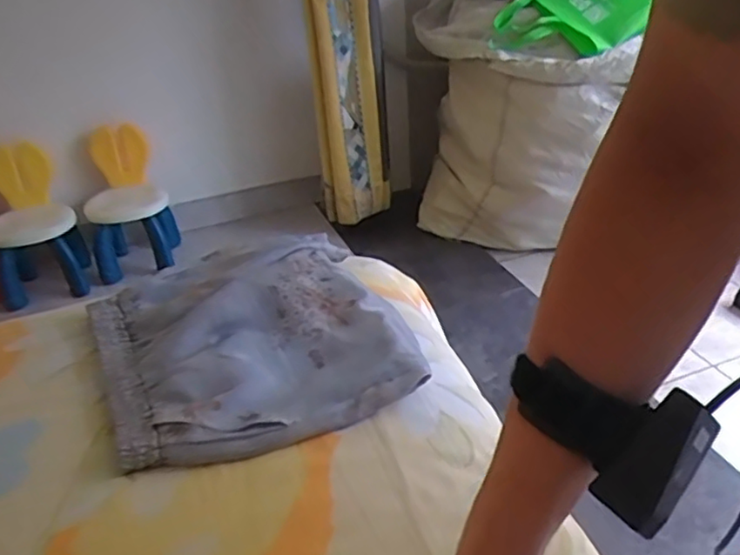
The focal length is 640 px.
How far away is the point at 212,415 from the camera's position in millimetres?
612

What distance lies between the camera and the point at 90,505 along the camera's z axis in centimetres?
54.8

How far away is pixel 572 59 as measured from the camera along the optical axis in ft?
5.075

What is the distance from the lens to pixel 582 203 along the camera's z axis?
0.347m

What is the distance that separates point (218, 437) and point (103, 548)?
12.9 centimetres

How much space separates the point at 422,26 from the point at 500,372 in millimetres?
1041

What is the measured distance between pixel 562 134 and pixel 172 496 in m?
1.357

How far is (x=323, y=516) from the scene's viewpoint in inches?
21.53

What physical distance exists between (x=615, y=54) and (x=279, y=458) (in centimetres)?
135.7

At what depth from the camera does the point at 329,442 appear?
608 millimetres

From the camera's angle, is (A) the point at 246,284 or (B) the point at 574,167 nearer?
(A) the point at 246,284

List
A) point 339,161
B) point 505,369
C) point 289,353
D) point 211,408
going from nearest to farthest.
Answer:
point 211,408, point 289,353, point 505,369, point 339,161

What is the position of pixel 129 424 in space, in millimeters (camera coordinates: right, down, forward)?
(-234, 142, 622)

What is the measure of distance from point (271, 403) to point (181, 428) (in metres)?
0.088

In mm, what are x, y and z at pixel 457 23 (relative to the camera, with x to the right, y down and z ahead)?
(233, -677, 1709)

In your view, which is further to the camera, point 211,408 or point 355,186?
point 355,186

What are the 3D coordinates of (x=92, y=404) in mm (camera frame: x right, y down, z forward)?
(-288, 132, 666)

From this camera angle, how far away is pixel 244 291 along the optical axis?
2.456ft

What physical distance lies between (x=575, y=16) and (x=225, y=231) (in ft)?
3.974

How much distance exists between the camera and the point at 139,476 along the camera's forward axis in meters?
0.583

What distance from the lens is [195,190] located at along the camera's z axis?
1956 millimetres

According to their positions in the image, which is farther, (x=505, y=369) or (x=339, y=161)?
(x=339, y=161)

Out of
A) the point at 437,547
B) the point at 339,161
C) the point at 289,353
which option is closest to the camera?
the point at 437,547
